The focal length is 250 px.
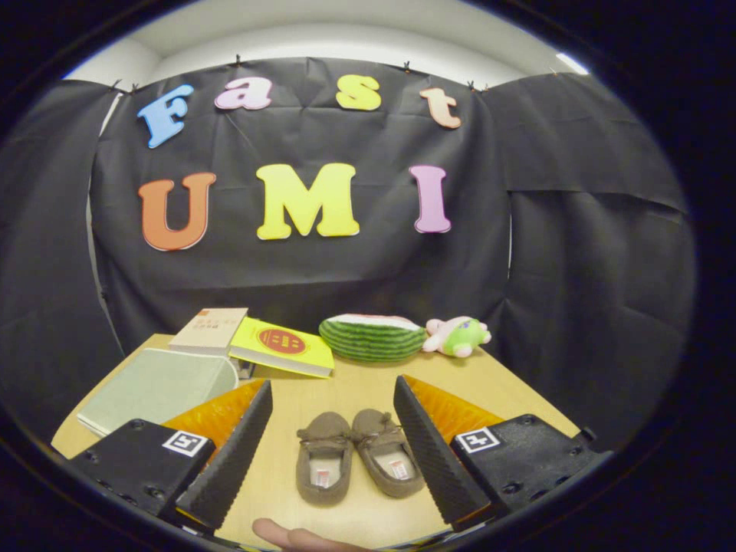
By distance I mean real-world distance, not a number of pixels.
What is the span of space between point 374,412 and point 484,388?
1.000 ft

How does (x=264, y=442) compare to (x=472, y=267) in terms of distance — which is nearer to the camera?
(x=264, y=442)

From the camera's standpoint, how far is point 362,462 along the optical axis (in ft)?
0.975

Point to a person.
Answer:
[292, 537]

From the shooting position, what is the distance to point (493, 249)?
1.051m

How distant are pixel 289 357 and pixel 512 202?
47.03 inches

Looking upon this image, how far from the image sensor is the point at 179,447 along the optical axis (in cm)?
4.3

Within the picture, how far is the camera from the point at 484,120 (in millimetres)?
943

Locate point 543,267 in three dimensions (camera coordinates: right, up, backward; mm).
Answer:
(791, 54, -920)

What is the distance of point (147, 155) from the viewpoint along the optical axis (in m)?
0.592

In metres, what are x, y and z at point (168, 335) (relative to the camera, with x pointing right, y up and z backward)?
(-0.715, -0.245, -0.675)

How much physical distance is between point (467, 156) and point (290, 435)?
1270mm

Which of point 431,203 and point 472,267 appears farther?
point 472,267

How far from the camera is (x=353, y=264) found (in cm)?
90.9

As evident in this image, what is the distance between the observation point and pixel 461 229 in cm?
101.6

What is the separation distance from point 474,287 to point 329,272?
0.655m

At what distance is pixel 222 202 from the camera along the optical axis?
73.8 centimetres

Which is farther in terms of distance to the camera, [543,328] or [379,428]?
[543,328]
